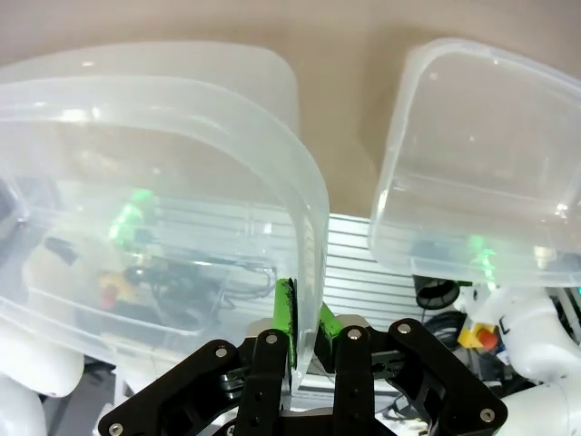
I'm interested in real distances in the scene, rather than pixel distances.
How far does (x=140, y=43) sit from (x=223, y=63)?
0.09m

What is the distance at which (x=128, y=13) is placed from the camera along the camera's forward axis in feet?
0.82

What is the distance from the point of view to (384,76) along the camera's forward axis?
0.28m

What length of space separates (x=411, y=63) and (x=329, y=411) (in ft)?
0.96

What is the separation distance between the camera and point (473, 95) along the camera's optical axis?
277 mm

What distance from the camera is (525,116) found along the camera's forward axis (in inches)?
10.92

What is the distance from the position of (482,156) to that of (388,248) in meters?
0.15

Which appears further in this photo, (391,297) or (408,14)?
(391,297)

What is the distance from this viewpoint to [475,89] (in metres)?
0.27

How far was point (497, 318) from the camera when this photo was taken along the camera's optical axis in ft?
1.57

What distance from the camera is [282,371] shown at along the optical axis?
90mm

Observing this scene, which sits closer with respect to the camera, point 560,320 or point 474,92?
point 474,92

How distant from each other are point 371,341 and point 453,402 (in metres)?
0.04

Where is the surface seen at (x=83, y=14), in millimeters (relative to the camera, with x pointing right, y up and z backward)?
(-229, 227, -249)

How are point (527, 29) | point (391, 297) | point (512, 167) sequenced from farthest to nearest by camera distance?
point (391, 297)
point (512, 167)
point (527, 29)

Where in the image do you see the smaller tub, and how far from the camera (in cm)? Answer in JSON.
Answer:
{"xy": [490, 155], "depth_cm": 31.2}

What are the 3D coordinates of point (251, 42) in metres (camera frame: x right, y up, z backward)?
(-0.040, 0.168, -0.271)

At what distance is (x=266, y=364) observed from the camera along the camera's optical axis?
0.305 ft
